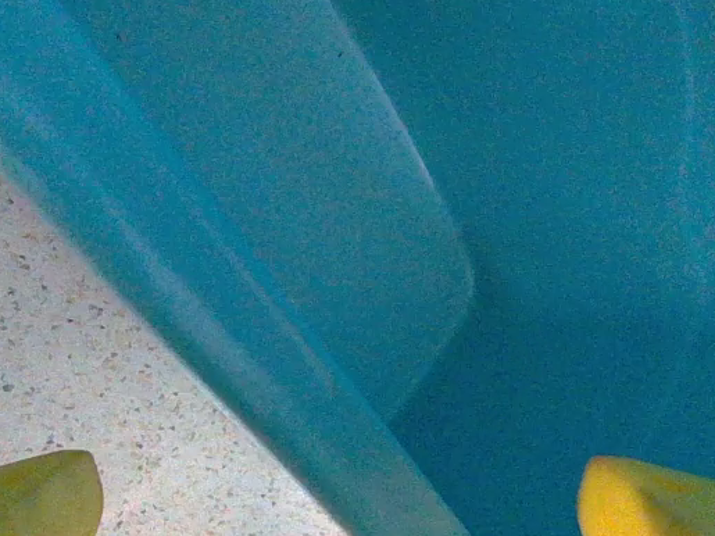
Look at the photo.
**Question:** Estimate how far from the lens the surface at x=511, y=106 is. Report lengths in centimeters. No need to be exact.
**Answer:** 25 cm

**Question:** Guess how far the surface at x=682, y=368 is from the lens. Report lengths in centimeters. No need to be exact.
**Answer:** 24 cm

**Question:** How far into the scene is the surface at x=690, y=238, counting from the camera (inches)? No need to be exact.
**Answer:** 9 in

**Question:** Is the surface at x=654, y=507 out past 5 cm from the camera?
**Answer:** yes

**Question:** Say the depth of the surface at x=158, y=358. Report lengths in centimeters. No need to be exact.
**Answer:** 23 cm

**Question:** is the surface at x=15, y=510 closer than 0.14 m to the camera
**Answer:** yes

